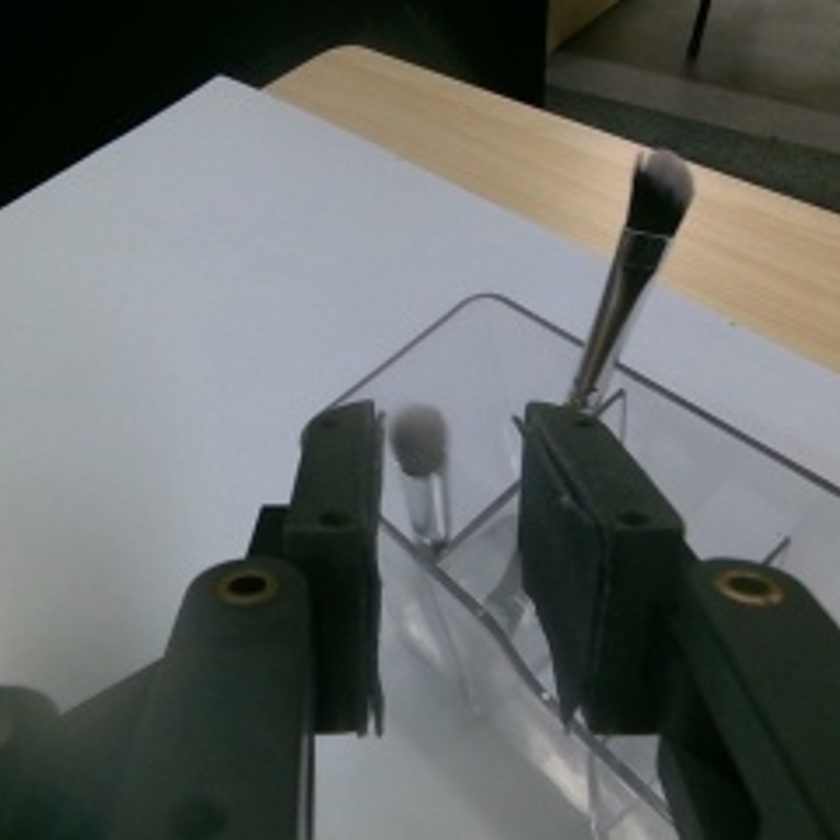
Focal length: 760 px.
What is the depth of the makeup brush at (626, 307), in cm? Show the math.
Real size ≈ 5.0 cm
Edge pixels: (599, 400), (671, 155)
Size in pixels = √((671 − 599)² + (400 − 155)²) = 255 px
Distance from the camera = focal length × real size ÷ size in pixels = 760 × 5.0 ÷ 255 = 14.9 cm
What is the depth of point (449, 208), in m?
0.37
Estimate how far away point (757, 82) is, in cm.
153.0
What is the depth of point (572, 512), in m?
0.08
